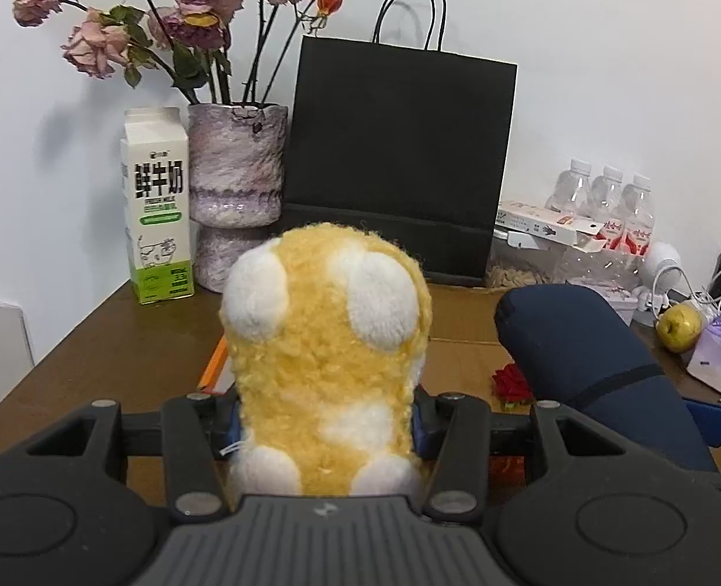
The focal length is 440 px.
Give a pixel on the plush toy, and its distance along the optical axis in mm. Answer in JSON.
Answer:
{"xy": [327, 347], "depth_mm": 100}

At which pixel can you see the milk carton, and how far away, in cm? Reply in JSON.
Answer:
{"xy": [157, 207], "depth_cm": 46.3}

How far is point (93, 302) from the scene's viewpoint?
27.40 inches

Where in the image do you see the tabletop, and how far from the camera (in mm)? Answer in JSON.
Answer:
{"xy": [108, 347], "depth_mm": 403}

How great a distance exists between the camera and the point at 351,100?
464 millimetres

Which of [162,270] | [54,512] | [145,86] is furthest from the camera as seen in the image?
[145,86]

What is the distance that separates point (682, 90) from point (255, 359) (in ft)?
2.630

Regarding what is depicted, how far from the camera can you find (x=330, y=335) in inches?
3.96

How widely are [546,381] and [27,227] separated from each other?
0.854 metres

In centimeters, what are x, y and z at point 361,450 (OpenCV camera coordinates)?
(0.1, 3.7, 9.8)

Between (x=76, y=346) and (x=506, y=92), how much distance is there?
556 mm

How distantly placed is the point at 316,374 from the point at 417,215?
1.428 feet

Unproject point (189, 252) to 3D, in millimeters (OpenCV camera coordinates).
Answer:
(-212, -49, 510)

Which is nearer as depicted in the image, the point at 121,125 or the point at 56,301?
the point at 121,125

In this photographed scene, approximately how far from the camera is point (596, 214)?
0.591 meters

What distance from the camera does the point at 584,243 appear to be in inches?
19.24

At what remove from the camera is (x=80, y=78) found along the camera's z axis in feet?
1.751

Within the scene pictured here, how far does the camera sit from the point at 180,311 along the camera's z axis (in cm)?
50.0

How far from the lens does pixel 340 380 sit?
10.1 centimetres

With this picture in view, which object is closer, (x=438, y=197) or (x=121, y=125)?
(x=438, y=197)
